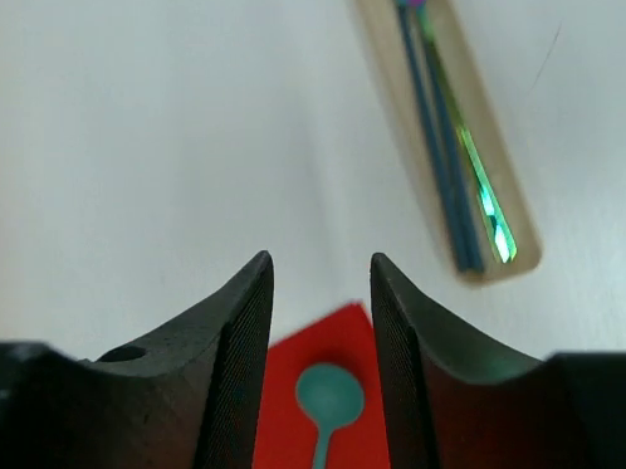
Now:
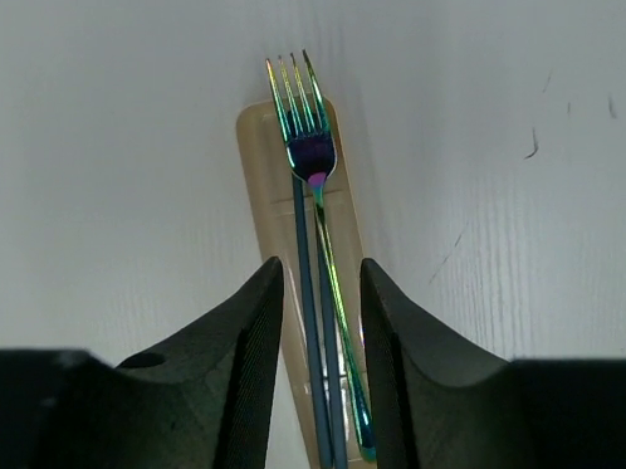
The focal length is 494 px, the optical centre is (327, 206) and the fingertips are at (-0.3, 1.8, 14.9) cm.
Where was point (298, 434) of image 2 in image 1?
[429, 237]
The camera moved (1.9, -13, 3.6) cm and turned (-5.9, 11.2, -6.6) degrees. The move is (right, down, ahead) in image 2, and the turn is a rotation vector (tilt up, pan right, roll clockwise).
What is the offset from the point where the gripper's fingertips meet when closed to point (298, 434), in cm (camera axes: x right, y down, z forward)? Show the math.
Same point in image 1: (429, 237)
Lens distortion: small
With the camera's turn undone = (429, 237) rotated by (5.9, -11.2, 6.6) degrees = (330, 192)
Disparity in y = 192 - 434 = -242 px
Pixels from centre = 192 - 206 = -14 px
Depth = (focal length * move down - pixels from centre * move ahead) / disparity = (494 * (-13) - (-14) * 3.6) / (-242) = (-6422 - (-50.4)) / (-242) = -6371.6 / (-242) = 26.3 cm
Right of the camera = (x - centre x) * depth / focal length = (298 - 327) * 26.3 / 494 = -1.5 cm
Down from the camera = (y - centre y) * depth / focal length = (434 - 206) * 26.3 / 494 = 12.1 cm
Offset = (right, down, depth) - fingertips = (-1.5, 12.1, 26.3) - (-0.3, 1.8, 14.9) = (-1.2, 10.3, 11.4) cm
Would the fingertips close on that exact spot? no
